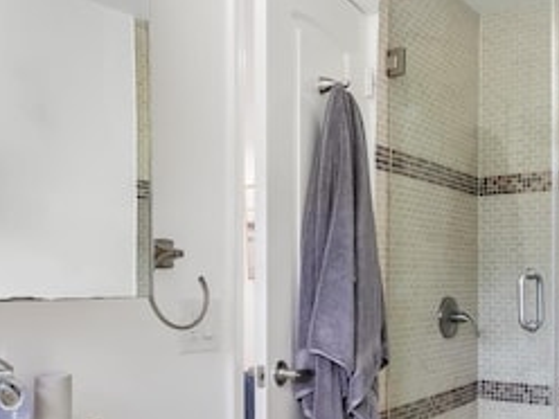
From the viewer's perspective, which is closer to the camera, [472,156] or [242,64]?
[242,64]

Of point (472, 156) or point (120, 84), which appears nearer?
point (120, 84)

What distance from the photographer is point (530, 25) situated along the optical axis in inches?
95.6

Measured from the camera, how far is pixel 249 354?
5.85ft

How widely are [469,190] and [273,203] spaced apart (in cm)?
115

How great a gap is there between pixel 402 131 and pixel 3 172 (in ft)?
4.92

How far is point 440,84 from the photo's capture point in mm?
2560

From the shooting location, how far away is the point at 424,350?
2.44 m

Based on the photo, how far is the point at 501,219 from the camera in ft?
8.50

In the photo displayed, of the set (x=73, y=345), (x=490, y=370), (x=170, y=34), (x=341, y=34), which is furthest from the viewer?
(x=490, y=370)

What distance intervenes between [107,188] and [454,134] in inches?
62.3

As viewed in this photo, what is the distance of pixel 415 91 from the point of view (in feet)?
8.17

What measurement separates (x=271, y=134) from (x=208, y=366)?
61 centimetres

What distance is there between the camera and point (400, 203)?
2396mm

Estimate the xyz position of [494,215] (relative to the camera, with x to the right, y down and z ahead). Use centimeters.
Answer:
(87, 2, 261)

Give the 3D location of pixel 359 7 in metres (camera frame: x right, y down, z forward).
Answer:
(0.28, -0.65, 2.29)

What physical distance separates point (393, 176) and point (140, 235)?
3.81ft

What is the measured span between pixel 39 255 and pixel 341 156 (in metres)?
0.92

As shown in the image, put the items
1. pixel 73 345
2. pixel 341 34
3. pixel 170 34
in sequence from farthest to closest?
pixel 341 34 > pixel 170 34 > pixel 73 345

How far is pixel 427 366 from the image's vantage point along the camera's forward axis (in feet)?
8.06

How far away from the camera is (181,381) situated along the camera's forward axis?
157 cm

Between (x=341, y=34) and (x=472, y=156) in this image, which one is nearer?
(x=341, y=34)

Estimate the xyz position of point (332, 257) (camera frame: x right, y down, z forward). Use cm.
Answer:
(15, 14, 185)
